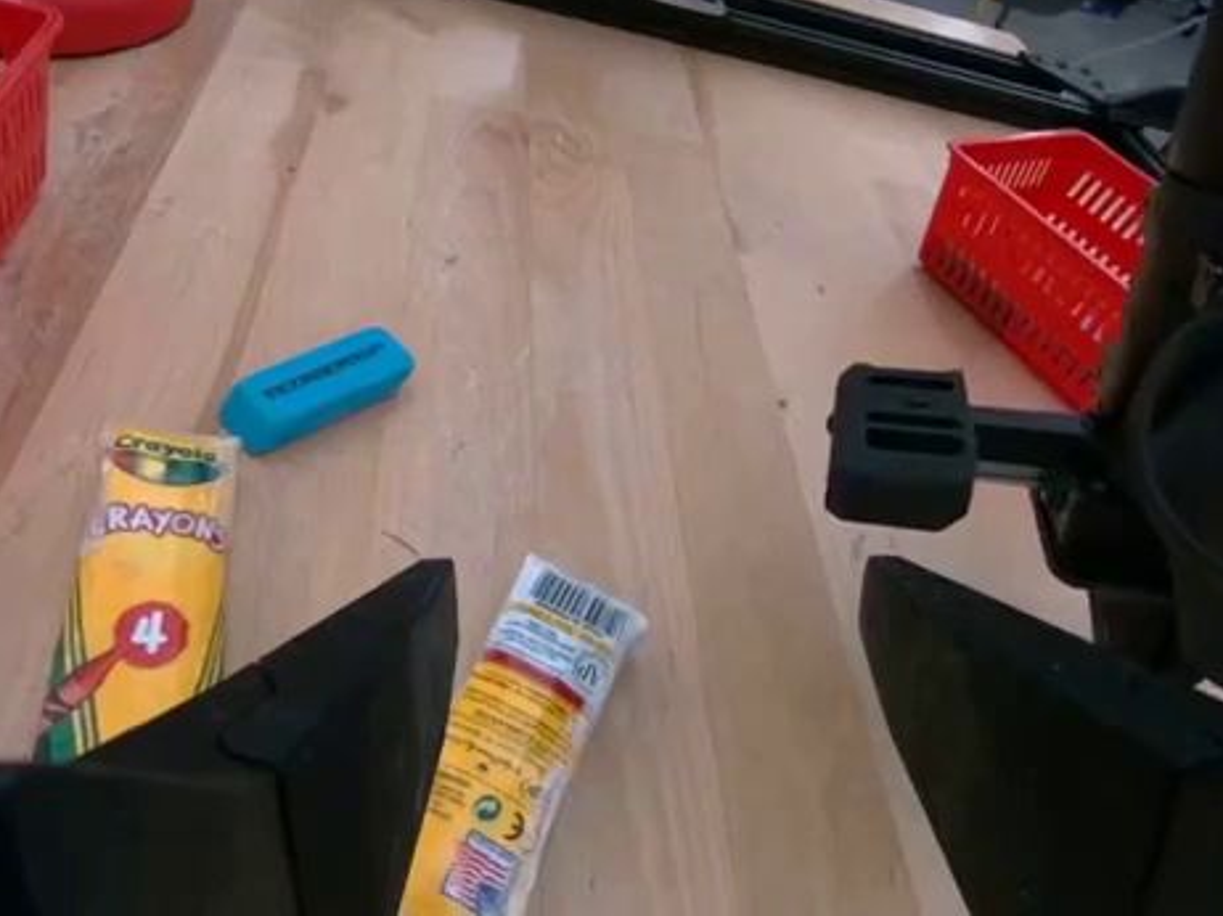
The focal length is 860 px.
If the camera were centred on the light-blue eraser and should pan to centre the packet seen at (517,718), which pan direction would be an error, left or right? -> left
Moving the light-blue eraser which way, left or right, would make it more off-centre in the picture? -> left
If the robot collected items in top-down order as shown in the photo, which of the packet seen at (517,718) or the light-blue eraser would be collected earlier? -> the light-blue eraser
